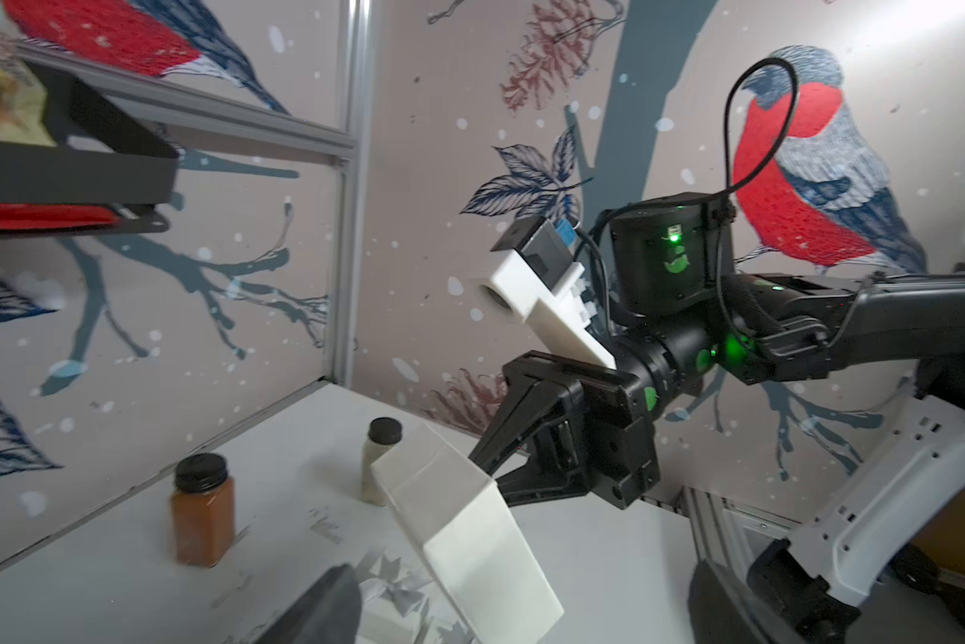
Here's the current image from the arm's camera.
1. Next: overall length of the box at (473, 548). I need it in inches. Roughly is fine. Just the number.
4
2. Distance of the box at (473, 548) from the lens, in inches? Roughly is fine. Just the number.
5
